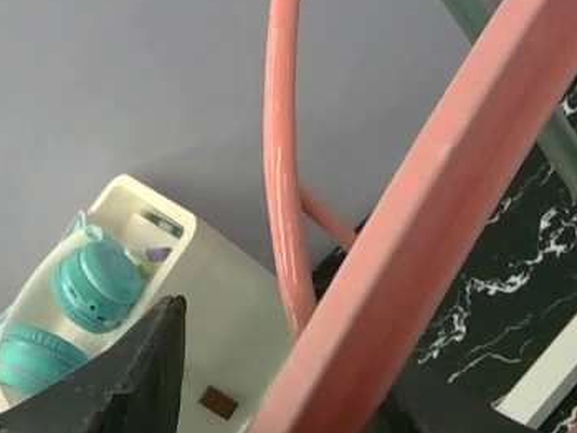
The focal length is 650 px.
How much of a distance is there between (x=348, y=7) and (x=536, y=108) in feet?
2.274

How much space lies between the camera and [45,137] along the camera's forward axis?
0.699 meters

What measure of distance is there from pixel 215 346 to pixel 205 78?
30.0 centimetres

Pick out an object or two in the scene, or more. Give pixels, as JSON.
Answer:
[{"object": "pink hanger", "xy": [458, 161]}]

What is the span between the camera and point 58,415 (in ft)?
0.267

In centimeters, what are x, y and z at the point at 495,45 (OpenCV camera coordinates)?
(2.8, -2.3, 8.8)

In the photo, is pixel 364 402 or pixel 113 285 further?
pixel 113 285

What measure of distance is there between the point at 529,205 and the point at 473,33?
1.125 feet

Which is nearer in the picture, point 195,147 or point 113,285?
point 113,285

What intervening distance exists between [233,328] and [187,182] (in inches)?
8.63

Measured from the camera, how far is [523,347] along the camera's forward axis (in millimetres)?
589

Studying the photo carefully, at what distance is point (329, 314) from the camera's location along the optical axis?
8.8cm

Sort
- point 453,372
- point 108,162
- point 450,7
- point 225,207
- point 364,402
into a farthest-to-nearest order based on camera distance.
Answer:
point 225,207
point 108,162
point 453,372
point 450,7
point 364,402

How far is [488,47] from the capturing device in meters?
0.088

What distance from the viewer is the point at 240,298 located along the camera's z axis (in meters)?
0.628

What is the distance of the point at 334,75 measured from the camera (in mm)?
777

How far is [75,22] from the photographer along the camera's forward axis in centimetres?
65.9

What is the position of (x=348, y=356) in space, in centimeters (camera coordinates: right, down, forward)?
(0.8, 1.9, 8.8)
